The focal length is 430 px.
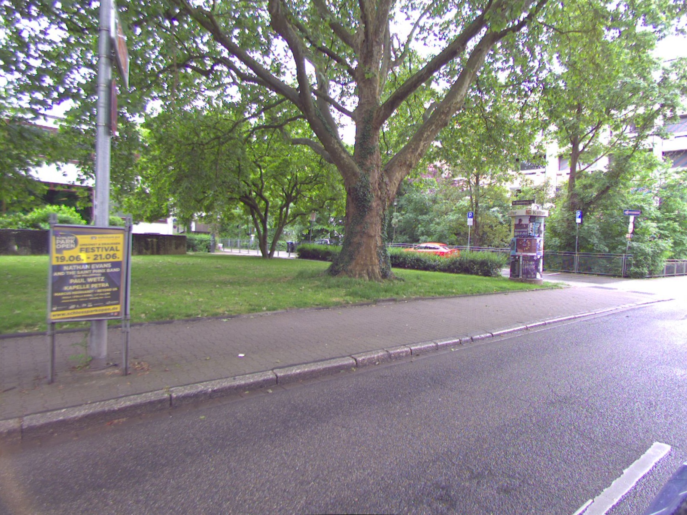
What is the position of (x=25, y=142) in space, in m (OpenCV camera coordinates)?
(-8.66, -3.01, 11.83)

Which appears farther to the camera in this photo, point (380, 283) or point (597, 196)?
point (597, 196)

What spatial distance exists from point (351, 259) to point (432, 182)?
2915 centimetres

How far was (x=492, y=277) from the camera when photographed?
16.9m

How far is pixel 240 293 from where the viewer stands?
31.2 ft

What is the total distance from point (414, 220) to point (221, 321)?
29474 mm

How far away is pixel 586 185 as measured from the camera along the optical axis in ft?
84.3

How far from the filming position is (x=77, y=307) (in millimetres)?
4346

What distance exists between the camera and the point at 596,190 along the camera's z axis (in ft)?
81.0

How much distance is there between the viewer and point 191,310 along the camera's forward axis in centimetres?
763

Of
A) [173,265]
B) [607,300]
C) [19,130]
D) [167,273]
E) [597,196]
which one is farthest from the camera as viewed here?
[597,196]

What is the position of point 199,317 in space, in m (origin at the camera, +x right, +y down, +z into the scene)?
(-2.45, 0.98, 7.36)

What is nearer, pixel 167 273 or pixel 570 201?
pixel 167 273

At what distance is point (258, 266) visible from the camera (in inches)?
713

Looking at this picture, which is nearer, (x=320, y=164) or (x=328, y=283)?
(x=328, y=283)

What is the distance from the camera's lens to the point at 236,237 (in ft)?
171

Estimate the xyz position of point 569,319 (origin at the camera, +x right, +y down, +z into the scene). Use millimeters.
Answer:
(5109, 1341, 9522)

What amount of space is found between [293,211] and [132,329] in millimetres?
24388

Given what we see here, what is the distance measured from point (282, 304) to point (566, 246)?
2231cm

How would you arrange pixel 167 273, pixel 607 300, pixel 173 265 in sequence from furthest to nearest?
pixel 173 265, pixel 167 273, pixel 607 300

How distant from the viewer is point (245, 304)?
8.42 meters

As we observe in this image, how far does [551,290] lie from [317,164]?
15.7m

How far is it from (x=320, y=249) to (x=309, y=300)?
19.9 meters
